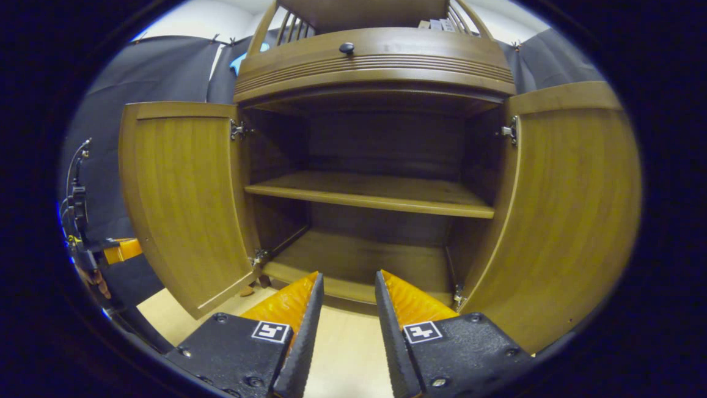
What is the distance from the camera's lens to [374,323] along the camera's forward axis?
17.10 inches

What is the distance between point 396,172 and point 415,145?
0.106 metres

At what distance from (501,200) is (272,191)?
1.405 ft

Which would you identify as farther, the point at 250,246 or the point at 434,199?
the point at 250,246

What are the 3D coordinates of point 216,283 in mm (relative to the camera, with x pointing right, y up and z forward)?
(-324, -229, 338)

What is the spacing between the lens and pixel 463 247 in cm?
43.2

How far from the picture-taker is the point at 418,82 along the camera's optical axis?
0.234 m

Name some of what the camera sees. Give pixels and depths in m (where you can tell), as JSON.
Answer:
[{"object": "small dark knob", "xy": [346, 48]}, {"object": "shoe cabinet", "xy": [378, 157], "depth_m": 0.569}]

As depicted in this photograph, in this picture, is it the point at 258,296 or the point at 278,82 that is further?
the point at 258,296

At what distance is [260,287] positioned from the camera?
528mm

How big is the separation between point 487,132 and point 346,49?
1.050 ft

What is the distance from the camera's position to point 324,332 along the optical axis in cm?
39.8

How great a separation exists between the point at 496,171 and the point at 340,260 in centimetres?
50.3

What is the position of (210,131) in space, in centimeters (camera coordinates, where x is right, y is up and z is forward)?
(-27.9, 15.0, 28.6)

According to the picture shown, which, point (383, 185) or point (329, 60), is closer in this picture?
point (329, 60)

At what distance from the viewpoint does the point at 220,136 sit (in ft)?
1.016

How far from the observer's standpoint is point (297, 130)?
55.1cm

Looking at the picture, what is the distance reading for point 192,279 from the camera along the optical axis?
27.3 centimetres
